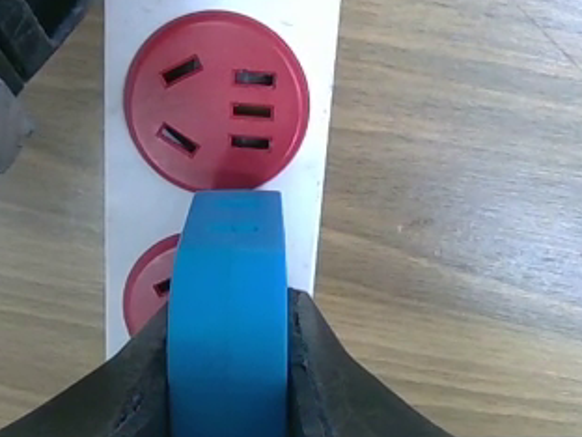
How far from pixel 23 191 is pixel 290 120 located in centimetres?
7.8

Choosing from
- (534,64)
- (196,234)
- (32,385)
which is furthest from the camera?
(32,385)

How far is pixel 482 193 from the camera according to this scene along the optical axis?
0.177 m

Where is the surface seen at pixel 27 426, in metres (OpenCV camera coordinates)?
(-0.030, 0.024, 0.084)

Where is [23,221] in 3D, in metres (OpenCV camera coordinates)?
(-0.068, 0.001, 0.184)

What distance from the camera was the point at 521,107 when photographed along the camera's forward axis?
0.169m

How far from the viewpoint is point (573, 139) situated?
0.172 metres

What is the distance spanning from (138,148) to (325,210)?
5.3 cm

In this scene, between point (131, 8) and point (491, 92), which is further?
point (491, 92)

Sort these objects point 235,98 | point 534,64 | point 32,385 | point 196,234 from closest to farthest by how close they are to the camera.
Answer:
1. point 196,234
2. point 235,98
3. point 534,64
4. point 32,385

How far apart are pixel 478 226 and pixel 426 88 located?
0.119ft

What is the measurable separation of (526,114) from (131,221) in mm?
92

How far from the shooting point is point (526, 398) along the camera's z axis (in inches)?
7.65

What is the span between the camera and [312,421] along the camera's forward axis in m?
0.086

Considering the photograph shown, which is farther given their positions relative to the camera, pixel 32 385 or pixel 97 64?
pixel 32 385

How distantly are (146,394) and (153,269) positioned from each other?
0.193 feet

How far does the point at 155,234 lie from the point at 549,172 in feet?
0.302

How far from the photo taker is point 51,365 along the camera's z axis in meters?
0.197

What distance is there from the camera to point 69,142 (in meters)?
0.176

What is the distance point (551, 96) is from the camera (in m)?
0.168

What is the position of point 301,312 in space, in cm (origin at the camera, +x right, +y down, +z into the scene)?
(0.2, 1.7, 13.0)

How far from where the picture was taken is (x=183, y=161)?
14.5cm

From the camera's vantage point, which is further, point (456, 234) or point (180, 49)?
point (456, 234)
